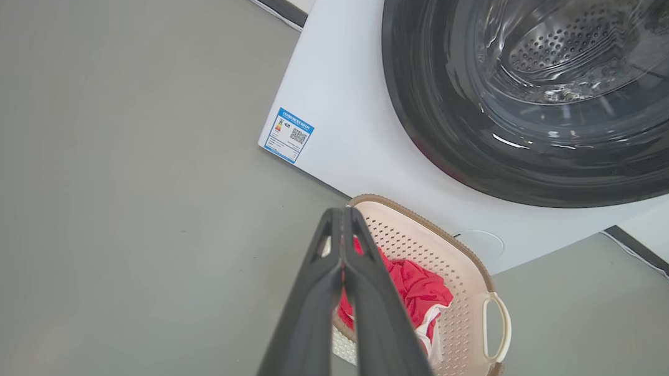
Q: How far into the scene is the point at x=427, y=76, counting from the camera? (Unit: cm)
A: ~41.2 cm
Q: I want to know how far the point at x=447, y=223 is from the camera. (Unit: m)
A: ~0.643 m
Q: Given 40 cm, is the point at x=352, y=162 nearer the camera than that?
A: no
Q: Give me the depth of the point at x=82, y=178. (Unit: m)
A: ~0.494 m
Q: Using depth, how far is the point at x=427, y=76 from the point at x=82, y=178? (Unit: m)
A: ~0.553 m
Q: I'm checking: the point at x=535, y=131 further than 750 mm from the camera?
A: no
